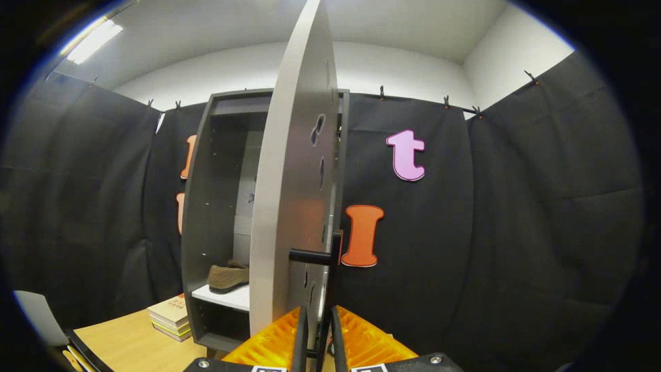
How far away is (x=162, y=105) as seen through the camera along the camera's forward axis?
4.717ft

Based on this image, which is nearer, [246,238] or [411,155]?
[246,238]

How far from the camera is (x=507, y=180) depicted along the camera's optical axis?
78.8 cm

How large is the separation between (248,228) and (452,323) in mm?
1062

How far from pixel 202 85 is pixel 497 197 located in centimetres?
241.0

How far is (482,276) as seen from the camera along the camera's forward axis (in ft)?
2.477

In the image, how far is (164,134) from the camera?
110.5 centimetres

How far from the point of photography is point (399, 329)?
0.791 meters

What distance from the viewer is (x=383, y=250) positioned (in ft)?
2.931

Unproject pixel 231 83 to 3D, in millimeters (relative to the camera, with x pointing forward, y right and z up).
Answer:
(1641, -833, 1066)

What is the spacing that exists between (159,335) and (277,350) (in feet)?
2.735

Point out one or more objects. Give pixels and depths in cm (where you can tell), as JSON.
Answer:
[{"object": "black bar handle", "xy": [310, 256]}, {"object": "white shelf", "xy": [225, 297], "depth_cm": 46.0}, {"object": "tall grey shoe cabinet", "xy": [212, 187], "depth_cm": 57.9}, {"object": "wooden table", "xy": [132, 350]}]

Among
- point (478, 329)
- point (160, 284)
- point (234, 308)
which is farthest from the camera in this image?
point (160, 284)

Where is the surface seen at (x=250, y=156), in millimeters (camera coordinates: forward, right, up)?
(796, -295, 134)

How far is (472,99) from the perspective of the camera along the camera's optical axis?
151.1 centimetres

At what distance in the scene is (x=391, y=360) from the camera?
6.6cm

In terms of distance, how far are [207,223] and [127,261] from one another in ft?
2.668

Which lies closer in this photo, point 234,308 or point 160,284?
point 234,308
